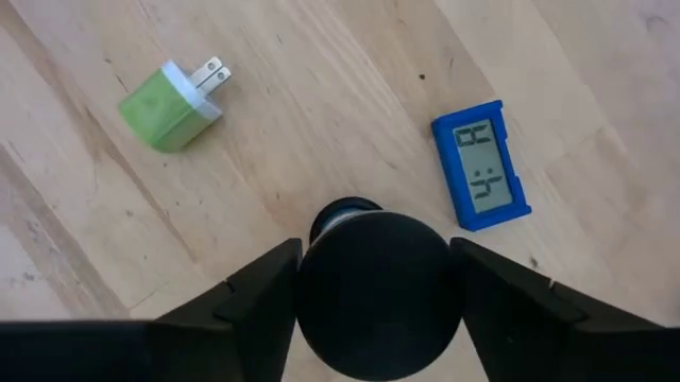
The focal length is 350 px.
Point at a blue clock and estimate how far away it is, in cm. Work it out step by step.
Position in the image: (480, 165)
Opposite edges: (465, 109), (496, 224)
Apparent span = √((496 − 465)² + (224 − 109)²) = 119 px
Actual span ≈ 6.2 cm
Depth = focal length × actual span ÷ apparent span = 350 × 6.2 ÷ 119 = 18.2 cm
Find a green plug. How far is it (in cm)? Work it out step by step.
Position in the image: (174, 101)
Opposite edges: (139, 135), (221, 64)
Apparent span = √((221 − 139)² + (135 − 64)²) = 108 px
Actual span ≈ 5.2 cm
Depth = focal length × actual span ÷ apparent span = 350 × 5.2 ÷ 108 = 16.9 cm
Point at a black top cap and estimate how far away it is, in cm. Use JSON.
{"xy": [379, 292], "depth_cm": 9.3}
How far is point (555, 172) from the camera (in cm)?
19.8
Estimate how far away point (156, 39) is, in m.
0.18
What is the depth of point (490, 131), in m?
0.18
